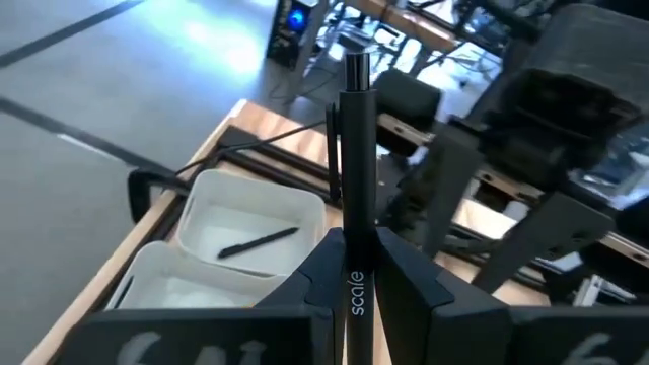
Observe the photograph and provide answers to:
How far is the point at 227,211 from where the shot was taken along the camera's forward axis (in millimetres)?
538

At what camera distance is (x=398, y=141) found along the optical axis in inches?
8.58

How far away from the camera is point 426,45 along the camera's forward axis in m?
1.520

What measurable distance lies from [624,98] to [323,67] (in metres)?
2.337

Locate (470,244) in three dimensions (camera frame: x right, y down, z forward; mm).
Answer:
(277, 116, 638)

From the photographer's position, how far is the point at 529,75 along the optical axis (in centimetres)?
14.6

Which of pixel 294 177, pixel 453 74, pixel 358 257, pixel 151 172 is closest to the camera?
pixel 358 257

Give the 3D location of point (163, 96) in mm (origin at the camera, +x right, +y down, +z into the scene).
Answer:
(-893, -482, 1777)

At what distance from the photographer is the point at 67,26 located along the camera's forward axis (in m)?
1.850

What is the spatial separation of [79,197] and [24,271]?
0.317 metres

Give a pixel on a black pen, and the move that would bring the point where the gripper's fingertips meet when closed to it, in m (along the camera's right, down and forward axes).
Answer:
[355, 172], offset (-0.002, -0.023, -0.018)

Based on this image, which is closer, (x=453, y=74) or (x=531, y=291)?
(x=531, y=291)

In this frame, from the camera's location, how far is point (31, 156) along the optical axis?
131.4 centimetres

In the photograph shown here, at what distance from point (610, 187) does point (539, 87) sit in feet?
9.366

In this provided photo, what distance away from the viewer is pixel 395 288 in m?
0.080

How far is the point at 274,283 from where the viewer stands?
432 mm

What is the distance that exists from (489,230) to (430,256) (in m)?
0.640

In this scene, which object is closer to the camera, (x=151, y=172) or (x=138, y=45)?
(x=151, y=172)
